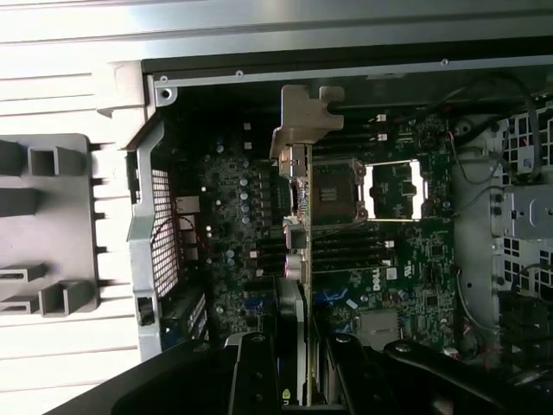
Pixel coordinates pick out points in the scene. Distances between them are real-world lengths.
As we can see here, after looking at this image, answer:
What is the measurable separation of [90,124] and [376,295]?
38.1 centimetres

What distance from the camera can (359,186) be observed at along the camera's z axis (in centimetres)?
37.3

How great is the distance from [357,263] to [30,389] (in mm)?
419

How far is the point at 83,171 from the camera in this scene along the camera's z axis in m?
0.385

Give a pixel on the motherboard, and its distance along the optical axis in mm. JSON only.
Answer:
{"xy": [380, 285], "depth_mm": 388}

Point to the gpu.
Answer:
(299, 216)

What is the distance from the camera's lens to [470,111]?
38.8cm

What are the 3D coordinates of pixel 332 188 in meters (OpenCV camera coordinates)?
(0.063, -0.026, 0.377)

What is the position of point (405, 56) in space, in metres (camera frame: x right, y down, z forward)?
(0.087, -0.103, 0.225)

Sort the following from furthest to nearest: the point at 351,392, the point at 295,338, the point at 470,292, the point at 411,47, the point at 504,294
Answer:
1. the point at 470,292
2. the point at 504,294
3. the point at 411,47
4. the point at 295,338
5. the point at 351,392

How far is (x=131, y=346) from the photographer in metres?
0.403

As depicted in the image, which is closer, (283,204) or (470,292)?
(283,204)

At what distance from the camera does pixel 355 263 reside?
14.96 inches

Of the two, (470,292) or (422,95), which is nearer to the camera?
(422,95)

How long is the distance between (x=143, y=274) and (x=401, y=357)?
0.183m

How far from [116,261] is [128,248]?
7.58 inches

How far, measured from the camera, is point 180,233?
14.15 inches

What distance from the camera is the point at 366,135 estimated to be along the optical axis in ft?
1.216

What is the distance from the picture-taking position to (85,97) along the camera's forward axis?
385 millimetres
